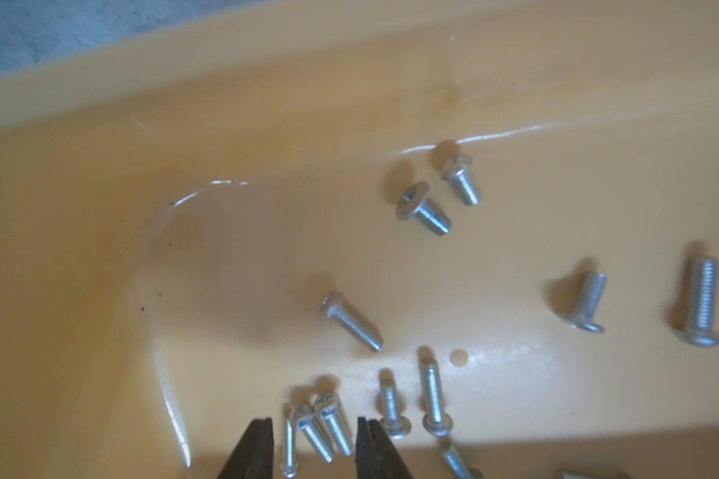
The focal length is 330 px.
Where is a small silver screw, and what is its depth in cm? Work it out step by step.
Location: (337, 310)
Opposite edges: (324, 299), (382, 339)
Span in pixels = √((382 − 324)² + (339 − 299)²) = 70 px
Physical span ≈ 2.2 cm
Depth = focal length × physical span / span in pixels = 330 × 2.2 / 70 = 10.4 cm
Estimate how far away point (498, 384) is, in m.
0.106
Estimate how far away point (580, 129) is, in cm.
8.5
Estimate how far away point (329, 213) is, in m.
0.098
